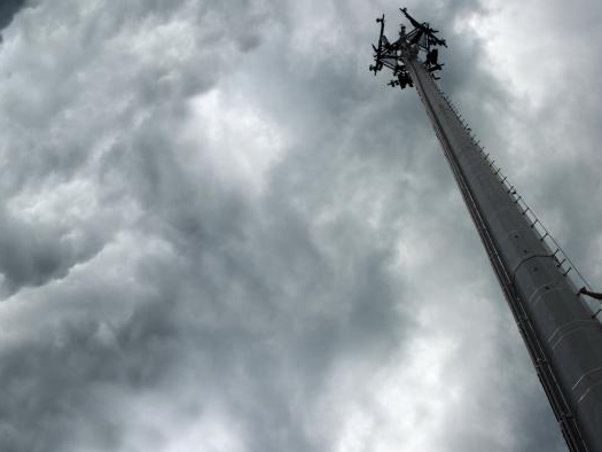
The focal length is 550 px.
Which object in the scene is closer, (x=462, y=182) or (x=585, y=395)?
(x=585, y=395)

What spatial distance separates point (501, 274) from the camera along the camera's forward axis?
899 inches

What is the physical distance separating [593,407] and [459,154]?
1811cm

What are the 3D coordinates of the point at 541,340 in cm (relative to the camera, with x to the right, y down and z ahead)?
(834, 393, 1876)

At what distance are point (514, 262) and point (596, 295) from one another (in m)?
3.83

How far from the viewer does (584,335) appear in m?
16.7

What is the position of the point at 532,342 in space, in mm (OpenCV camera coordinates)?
(8268, 4134, 19339)

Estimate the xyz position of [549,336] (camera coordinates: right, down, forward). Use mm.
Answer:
(8145, 3605, 17717)

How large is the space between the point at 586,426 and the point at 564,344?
2.62m

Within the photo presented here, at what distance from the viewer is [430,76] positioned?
4795 cm

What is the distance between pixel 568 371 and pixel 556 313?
2246 millimetres

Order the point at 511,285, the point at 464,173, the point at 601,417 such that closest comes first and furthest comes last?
the point at 601,417 → the point at 511,285 → the point at 464,173

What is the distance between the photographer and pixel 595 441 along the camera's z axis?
14.5m

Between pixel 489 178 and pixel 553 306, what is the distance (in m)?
9.91

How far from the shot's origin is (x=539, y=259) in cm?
2071

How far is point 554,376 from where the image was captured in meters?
17.4

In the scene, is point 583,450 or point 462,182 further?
point 462,182

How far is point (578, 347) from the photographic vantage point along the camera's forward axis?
1639 centimetres

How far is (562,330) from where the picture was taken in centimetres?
1719

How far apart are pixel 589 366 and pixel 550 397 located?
2.41 meters

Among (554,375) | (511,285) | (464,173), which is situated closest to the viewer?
(554,375)

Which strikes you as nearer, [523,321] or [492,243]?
[523,321]

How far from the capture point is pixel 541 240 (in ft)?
72.9
